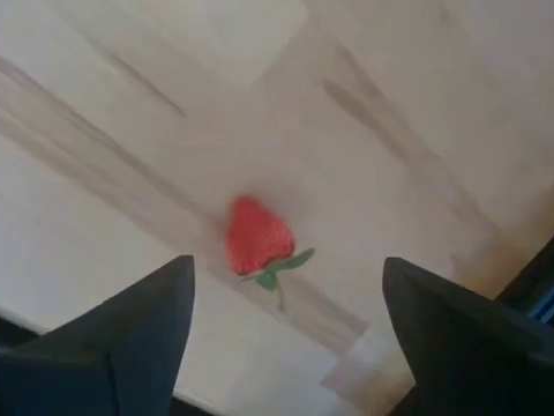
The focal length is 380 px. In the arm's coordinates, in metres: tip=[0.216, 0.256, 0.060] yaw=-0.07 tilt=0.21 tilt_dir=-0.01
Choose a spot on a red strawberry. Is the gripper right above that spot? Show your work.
Red strawberry: pixel (260, 240)
Going straight down, the gripper lands at: (253, 197)
Offset right in the image ≈ 0.000 m
Offset up in the image ≈ -0.015 m
Image right, in the arm's axes = (cos(yaw), sin(yaw)) = (cos(-0.07), sin(-0.07)) = (0.998, -0.070)
Image up, in the arm's axes = (-sin(yaw), cos(yaw)) = (0.070, 0.998)
Move = offset right × image right + offset up × image up = 0.000 × (0.998, -0.070) + (-0.015) × (0.070, 0.998) = (-0.001, -0.015) m
Target = tip + move = (0.216, 0.256) + (-0.001, -0.015) = (0.215, 0.241) m
Distance to move = √((-0.001)² + (-0.015)²) = 0.015 m
Lined up (within 0.02 m)? 0.015 < 0.02, so yes
